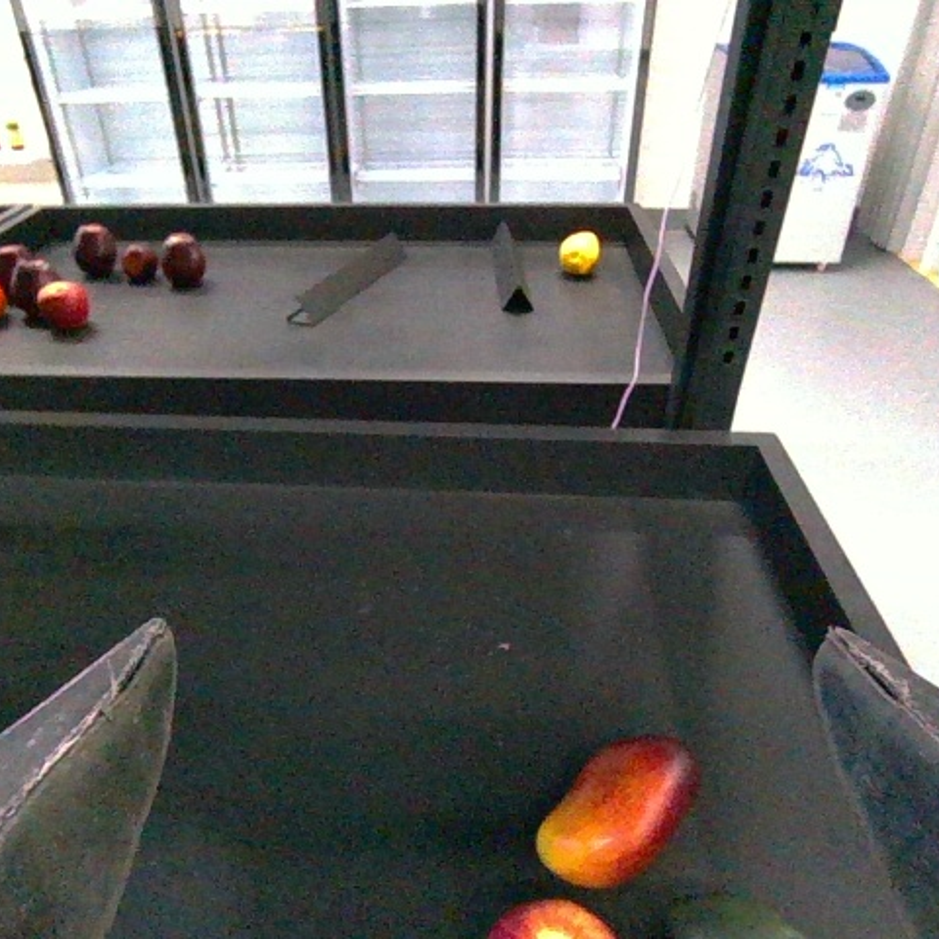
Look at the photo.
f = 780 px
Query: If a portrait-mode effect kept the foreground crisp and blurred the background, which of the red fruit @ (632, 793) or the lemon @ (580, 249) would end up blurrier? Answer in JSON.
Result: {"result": "the lemon"}
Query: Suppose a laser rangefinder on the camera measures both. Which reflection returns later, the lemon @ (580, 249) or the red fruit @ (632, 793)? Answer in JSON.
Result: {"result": "the lemon"}
